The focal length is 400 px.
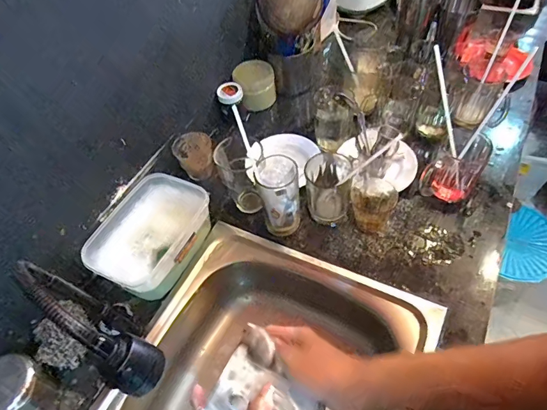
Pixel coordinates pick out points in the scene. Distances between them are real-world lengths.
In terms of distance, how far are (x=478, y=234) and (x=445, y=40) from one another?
45.6cm

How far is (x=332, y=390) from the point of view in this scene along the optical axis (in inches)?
15.65

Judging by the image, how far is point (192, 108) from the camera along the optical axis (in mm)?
811

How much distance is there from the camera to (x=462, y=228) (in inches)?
26.66

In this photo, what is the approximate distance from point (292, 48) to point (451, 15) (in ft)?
1.120

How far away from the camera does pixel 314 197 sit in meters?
0.675

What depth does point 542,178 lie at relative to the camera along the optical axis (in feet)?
4.530

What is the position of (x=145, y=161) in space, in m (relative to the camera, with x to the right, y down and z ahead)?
(-0.235, -0.079, 0.727)

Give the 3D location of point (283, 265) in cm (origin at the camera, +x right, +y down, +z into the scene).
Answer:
(1.6, 10.0, 66.0)

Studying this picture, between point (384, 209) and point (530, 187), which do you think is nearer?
point (384, 209)

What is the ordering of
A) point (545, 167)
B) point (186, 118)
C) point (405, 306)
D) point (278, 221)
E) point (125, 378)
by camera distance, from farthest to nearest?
point (545, 167)
point (186, 118)
point (278, 221)
point (405, 306)
point (125, 378)

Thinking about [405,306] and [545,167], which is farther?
[545,167]

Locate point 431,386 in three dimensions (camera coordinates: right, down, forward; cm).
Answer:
(15.0, 17.2, 37.6)

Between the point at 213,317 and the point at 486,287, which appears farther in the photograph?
the point at 213,317

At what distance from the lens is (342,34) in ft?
3.447

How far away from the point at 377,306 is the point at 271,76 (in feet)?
1.776

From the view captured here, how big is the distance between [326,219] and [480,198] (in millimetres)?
272

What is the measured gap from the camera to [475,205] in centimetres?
69.2

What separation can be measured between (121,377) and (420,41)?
0.888m

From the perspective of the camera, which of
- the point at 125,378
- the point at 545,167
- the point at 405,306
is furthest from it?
the point at 545,167

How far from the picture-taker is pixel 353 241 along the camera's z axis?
2.203 ft

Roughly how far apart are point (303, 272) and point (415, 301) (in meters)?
0.176

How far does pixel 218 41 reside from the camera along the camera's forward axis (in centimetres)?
82.0
